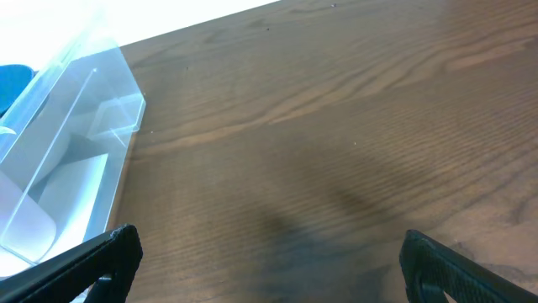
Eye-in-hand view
1. Compute the lateral displacement of the blue bowl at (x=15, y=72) from the center of the fingertips. Answer in inches.
left: 11.6 inches
2. Give the along-axis distance from the fingertip plane to the blue bowl. Answer in inches.
about 9.9 inches
